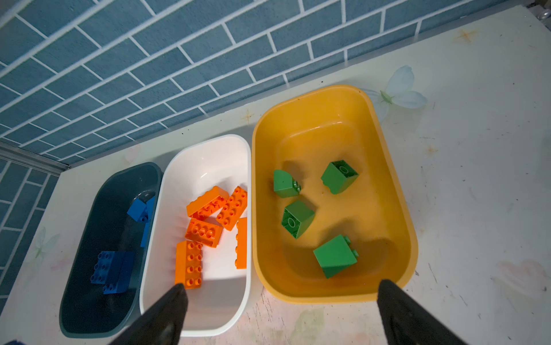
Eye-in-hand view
Seen from the camera, does reaching the green brick at <339, 175> from its right put the hand between the orange oblong plastic brick at <209, 203> and the green brick at <339, 175>? Answer: no
If the camera photo were rotated 180 degrees, which side of the green brick at <339, 175> would the orange oblong plastic brick at <209, 203> appear on: left or right? Answer: right
